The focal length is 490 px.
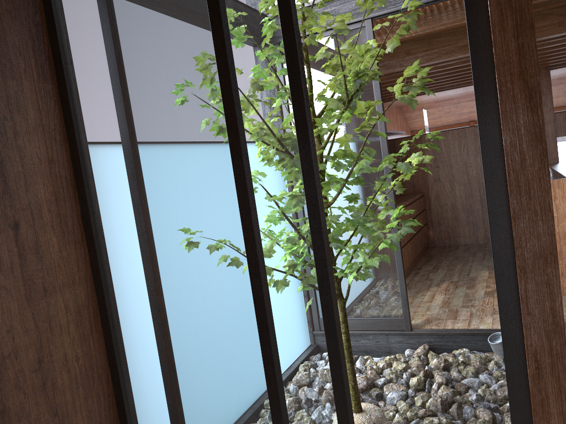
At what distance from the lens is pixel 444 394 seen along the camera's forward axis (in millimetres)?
2772

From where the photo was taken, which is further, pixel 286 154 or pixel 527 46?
pixel 286 154

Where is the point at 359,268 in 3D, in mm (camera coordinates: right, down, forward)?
(352, 276, 2535)

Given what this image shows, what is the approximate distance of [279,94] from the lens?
1610 millimetres

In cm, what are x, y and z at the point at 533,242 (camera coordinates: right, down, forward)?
(64, 7, 129)

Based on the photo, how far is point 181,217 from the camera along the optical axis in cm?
178

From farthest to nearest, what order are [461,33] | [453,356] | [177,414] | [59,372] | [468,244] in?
[468,244]
[461,33]
[453,356]
[177,414]
[59,372]

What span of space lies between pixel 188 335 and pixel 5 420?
0.64 meters

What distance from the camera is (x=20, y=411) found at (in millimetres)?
1648

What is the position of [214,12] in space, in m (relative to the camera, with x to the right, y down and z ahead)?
(-0.25, -0.66, 1.59)

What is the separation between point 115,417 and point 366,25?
9.44ft

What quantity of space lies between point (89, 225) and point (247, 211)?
28.3 inches

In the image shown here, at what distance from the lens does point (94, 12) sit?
5.94ft

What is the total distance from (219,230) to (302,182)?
34cm

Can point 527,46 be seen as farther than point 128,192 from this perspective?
No

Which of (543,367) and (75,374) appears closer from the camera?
(543,367)

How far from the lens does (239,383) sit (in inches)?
70.0

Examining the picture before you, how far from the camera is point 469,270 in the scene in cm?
515

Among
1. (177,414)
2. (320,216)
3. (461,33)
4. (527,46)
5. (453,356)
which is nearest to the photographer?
(527,46)

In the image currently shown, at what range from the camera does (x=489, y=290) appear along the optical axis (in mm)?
4368

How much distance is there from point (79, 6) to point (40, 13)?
0.56ft

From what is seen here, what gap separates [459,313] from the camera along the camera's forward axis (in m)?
3.87

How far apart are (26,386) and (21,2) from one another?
4.52 feet
